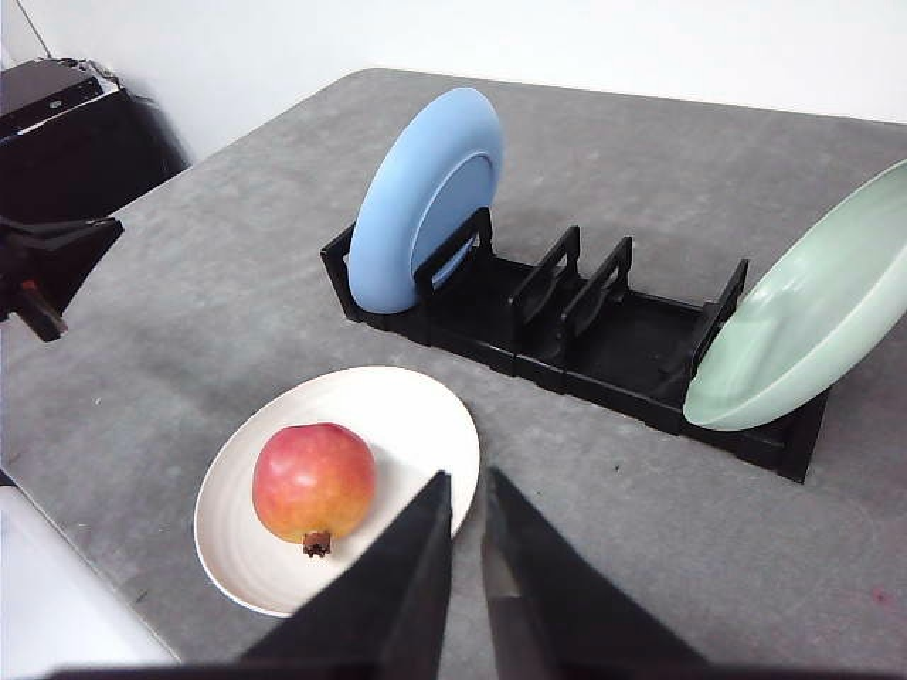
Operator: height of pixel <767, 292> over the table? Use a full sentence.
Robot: Pixel <767, 292> is 45 millimetres above the table.
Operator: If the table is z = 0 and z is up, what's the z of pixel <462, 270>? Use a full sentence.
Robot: Measured up from the table, pixel <462, 270> is at 28 millimetres.
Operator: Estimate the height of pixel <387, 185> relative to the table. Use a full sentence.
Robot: Measured up from the table, pixel <387, 185> is at 166 millimetres.
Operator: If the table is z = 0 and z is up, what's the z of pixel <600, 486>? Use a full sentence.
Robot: Relative to the table, the height of pixel <600, 486> is 0 millimetres.
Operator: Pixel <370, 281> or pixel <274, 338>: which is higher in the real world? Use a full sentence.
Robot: Of pixel <370, 281> and pixel <274, 338>, pixel <370, 281> is higher.
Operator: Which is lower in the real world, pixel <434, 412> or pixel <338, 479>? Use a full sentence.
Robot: The one that's lower is pixel <434, 412>.
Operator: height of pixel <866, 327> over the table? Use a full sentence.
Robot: Pixel <866, 327> is 143 millimetres above the table.
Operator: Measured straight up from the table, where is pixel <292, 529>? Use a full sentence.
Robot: Relative to the table, the height of pixel <292, 529> is 35 millimetres.
